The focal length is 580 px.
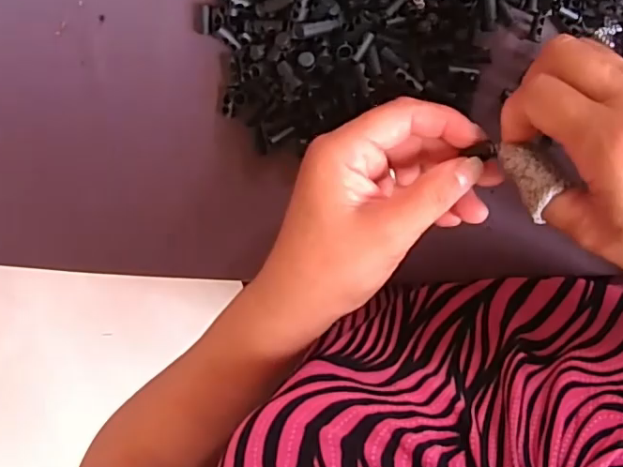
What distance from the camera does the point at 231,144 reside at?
35.1cm

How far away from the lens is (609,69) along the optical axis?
205 mm

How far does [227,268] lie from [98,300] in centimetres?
83.0

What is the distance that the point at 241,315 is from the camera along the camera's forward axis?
0.289 metres

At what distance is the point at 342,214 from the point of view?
0.841ft

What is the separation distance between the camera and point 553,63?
21.9cm

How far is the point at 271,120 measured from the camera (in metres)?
0.332

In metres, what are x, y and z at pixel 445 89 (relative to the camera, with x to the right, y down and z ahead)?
(0.073, -0.079, 0.302)

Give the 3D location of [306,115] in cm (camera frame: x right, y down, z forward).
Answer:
(-0.3, -6.6, 31.8)

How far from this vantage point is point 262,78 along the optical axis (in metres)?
0.318

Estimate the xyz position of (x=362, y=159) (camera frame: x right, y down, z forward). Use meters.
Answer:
(0.023, -0.034, 0.262)

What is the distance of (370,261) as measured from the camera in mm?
259

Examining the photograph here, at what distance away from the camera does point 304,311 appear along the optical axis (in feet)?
0.881
